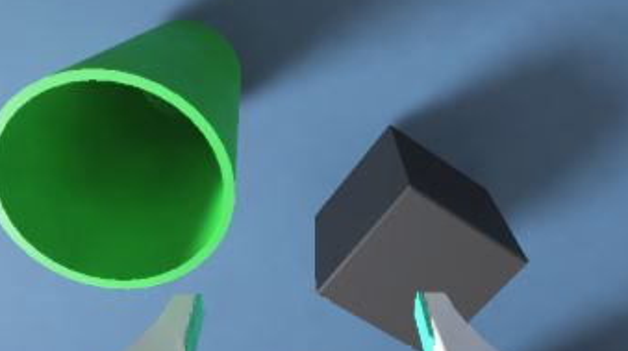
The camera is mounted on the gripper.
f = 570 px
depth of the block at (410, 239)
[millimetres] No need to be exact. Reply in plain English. 233mm from the camera.
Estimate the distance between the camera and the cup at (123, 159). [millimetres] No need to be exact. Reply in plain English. Estimated at 230mm.
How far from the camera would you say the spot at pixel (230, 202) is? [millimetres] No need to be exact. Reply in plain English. The camera is 170mm from the spot at pixel (230, 202).
